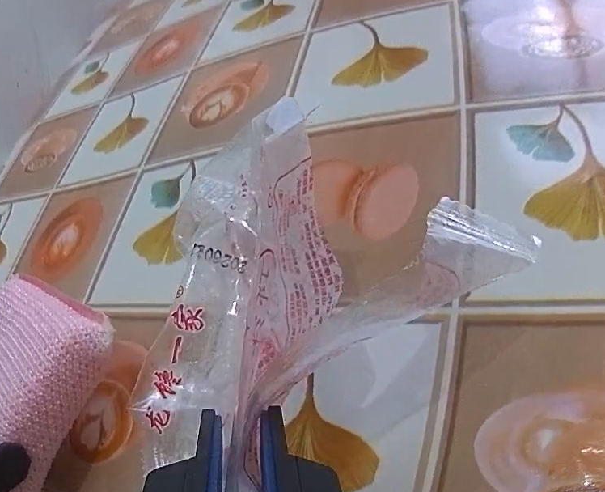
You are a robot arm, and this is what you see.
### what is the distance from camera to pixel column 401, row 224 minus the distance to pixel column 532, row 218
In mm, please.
21 mm

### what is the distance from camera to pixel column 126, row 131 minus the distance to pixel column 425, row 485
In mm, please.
186 mm

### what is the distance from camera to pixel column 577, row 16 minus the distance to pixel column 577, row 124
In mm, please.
30 mm

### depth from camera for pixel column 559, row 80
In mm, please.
166 mm

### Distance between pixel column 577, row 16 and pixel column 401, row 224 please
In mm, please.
136 mm

